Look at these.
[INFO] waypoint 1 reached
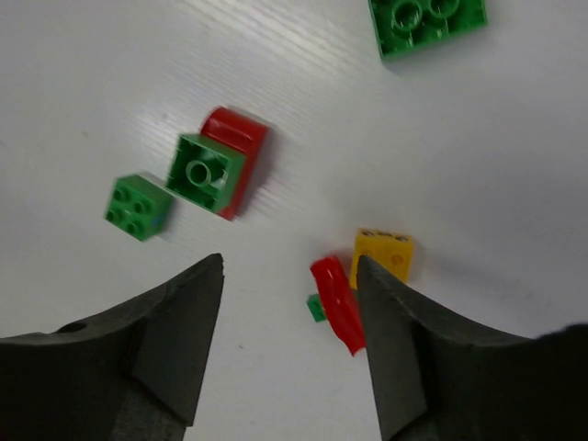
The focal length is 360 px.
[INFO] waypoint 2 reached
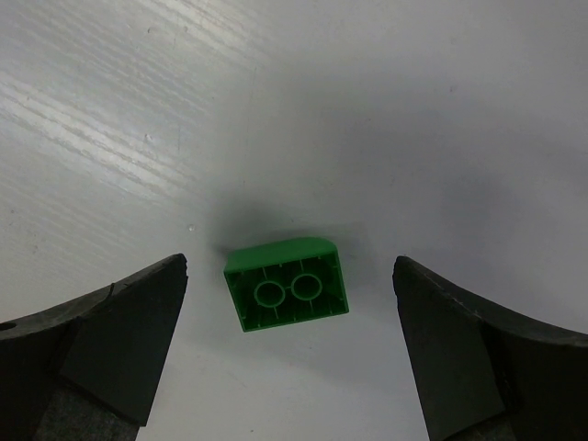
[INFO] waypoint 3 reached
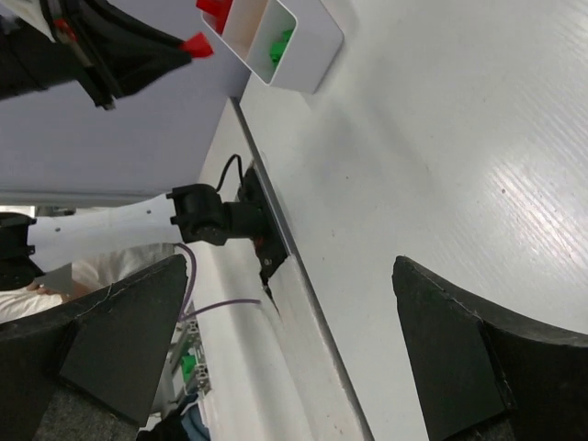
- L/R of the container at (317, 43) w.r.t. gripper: Right
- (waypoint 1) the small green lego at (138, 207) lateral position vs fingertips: Left by 9.9 cm
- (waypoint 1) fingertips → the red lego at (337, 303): 7.2 cm
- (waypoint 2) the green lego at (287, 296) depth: 16.2 cm
